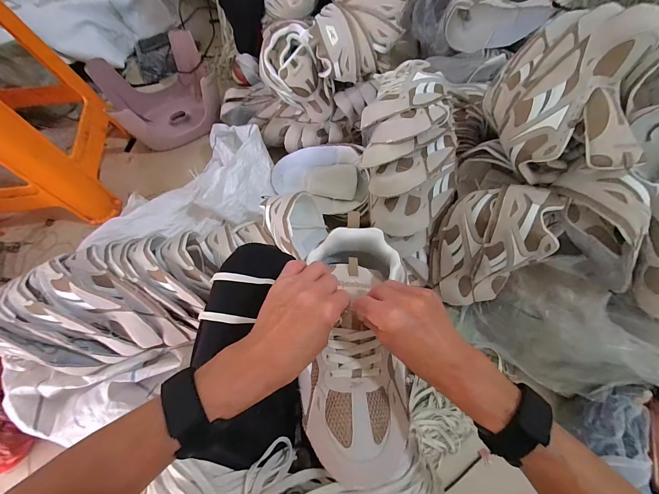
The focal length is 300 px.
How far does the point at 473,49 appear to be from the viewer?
2.810 ft

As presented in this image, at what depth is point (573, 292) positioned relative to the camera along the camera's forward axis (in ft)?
1.874

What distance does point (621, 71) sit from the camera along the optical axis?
44.1 centimetres

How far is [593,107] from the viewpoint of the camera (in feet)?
1.483

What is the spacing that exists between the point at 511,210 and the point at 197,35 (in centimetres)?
124.1

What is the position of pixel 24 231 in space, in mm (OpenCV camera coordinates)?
(-820, -42, 795)

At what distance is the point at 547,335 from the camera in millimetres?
600

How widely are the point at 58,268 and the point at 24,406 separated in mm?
248

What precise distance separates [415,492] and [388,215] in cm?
42.0

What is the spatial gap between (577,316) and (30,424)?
1.007 meters

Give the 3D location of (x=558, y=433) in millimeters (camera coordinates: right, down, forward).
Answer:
(171, 140, 221)

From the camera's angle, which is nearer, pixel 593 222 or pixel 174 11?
pixel 593 222

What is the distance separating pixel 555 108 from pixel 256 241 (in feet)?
1.847

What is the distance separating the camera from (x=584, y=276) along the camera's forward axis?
0.575 m

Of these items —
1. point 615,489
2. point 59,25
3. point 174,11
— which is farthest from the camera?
point 174,11

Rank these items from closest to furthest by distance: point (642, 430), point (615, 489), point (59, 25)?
point (615, 489) < point (642, 430) < point (59, 25)

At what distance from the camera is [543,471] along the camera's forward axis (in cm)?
21.6

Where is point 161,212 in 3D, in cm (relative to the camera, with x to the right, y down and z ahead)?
(-39.7, -8.0, 70.0)

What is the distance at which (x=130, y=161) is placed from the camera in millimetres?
898

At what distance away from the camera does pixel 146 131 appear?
882 mm

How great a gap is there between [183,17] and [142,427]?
52.69 inches

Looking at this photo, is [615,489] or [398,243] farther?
[398,243]

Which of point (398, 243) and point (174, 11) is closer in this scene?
point (398, 243)
